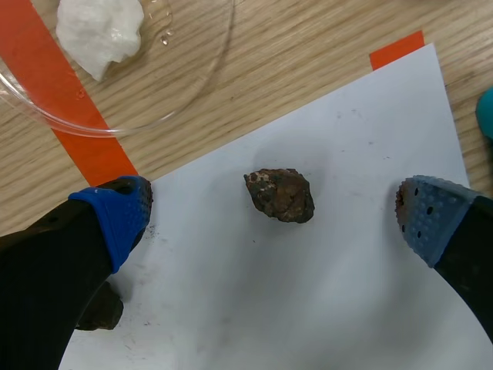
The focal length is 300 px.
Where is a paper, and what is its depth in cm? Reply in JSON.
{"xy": [323, 309], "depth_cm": 14.1}
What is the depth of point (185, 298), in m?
0.138
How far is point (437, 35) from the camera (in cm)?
10.4
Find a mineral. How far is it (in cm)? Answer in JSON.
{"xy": [279, 195], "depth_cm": 10.3}
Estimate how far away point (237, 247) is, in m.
0.130
